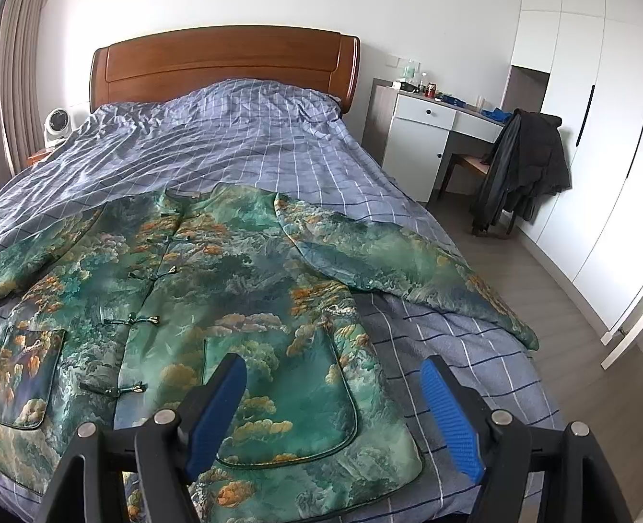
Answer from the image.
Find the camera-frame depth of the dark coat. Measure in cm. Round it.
about 133 cm
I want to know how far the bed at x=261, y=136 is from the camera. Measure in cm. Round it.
about 108 cm
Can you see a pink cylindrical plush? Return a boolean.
false
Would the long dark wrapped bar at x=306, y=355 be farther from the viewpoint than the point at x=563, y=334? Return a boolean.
I can't spot any long dark wrapped bar.
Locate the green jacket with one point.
x=203, y=291
